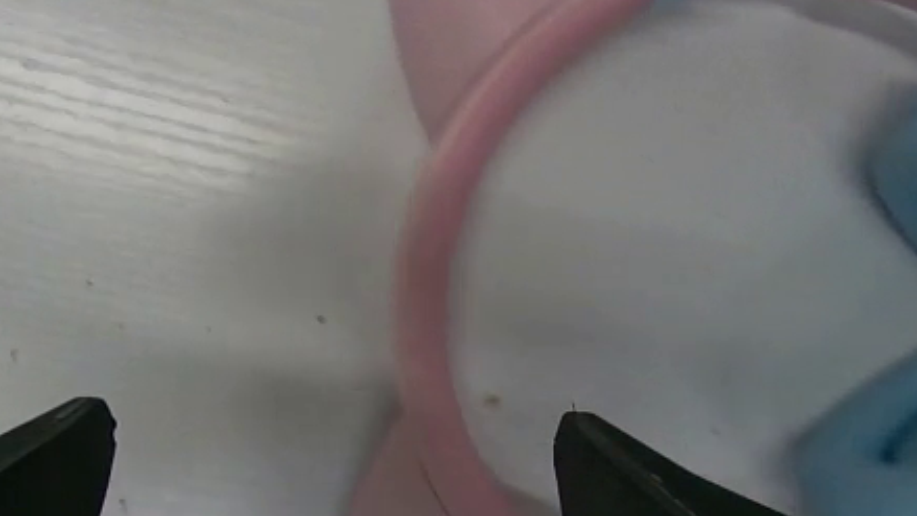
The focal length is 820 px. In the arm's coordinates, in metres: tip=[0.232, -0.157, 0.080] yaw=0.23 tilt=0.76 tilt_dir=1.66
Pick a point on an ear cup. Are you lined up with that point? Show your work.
Ear cup: pixel (915, 468)
Where the gripper would land if lowered straight down: (303, 358)
Gap right in the image ≈ 0.137 m
Gap up in the image ≈ -0.019 m
Image right, in the arm's axes = (cos(yaw), sin(yaw)) = (cos(0.23), sin(0.23)) = (0.974, 0.228)
Image up, in the arm's axes = (-sin(yaw), cos(yaw)) = (-0.228, 0.974)
Move = gap right * image right + gap up * image up = 0.137 * (0.974, 0.228) + (-0.019) * (-0.228, 0.974) = (0.138, 0.013) m
Target = tip + move = (0.232, -0.157) + (0.138, 0.013) = (0.370, -0.144) m
Length of the move = sqrt(0.138^2 + 0.013^2) = 0.139 m
Lined up (within 0.02 m)? 0.139 >= 0.02, so no
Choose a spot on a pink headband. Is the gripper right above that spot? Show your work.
Pink headband: pixel (494, 21)
Where the gripper would land if lowered straight down: (303, 358)
Gap right in the image ≈ 0.049 m
Gap up in the image ≈ 0.088 m
Image right, in the arm's axes = (cos(yaw), sin(yaw)) = (cos(0.23), sin(0.23)) = (0.974, 0.228)
Image up, in the arm's axes = (-sin(yaw), cos(yaw)) = (-0.228, 0.974)
Move = gap right * image right + gap up * image up = 0.049 * (0.974, 0.228) + 0.088 * (-0.228, 0.974) = (0.028, 0.097) m
Target = tip + move = (0.232, -0.157) + (0.028, 0.097) = (0.260, -0.060) m
Length of the move = sqrt(0.028^2 + 0.097^2) = 0.101 m
Lined up (within 0.02 m)? 0.101 >= 0.02, so no
